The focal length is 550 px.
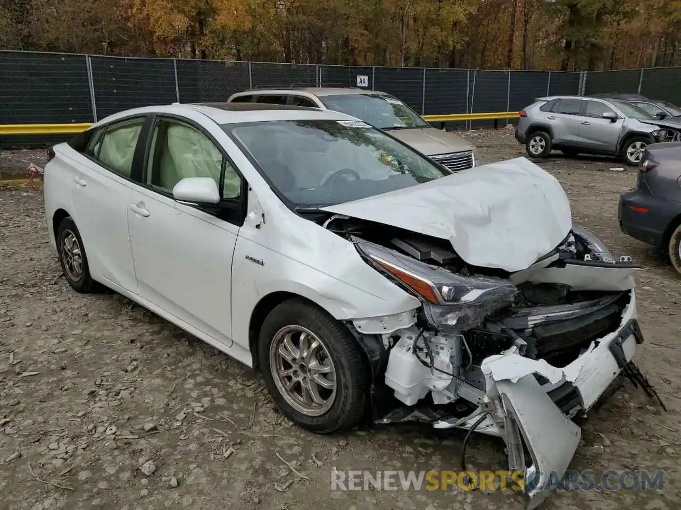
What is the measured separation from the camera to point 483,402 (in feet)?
8.18

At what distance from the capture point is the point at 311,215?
2992mm

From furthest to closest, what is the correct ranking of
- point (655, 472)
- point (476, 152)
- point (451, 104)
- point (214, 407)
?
1. point (451, 104)
2. point (476, 152)
3. point (214, 407)
4. point (655, 472)

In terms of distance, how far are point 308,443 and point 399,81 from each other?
17872mm

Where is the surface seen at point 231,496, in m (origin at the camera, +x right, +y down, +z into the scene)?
(-0.52, 1.15, 2.60)

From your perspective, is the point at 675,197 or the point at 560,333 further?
the point at 675,197

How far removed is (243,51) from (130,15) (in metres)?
5.56

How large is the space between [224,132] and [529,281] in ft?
6.84

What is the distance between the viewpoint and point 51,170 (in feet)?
16.4

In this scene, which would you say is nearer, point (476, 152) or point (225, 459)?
point (225, 459)

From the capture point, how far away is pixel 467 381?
259 cm

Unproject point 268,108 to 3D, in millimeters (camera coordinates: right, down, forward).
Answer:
(-542, -1115, 4164)

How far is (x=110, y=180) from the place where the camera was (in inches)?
165

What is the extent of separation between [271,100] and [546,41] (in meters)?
37.0

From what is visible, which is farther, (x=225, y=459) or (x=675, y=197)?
(x=675, y=197)

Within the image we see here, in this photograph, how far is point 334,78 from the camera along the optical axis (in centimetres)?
1803

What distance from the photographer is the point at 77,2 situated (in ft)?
66.6

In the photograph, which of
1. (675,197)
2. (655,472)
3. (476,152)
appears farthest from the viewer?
(476,152)

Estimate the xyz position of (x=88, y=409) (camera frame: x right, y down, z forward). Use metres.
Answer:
(-1.51, 0.93, 3.29)

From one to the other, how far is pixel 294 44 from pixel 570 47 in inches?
655

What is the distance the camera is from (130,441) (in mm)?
3004

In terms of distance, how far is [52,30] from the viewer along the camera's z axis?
1973 cm

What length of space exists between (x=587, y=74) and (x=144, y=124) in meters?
26.9
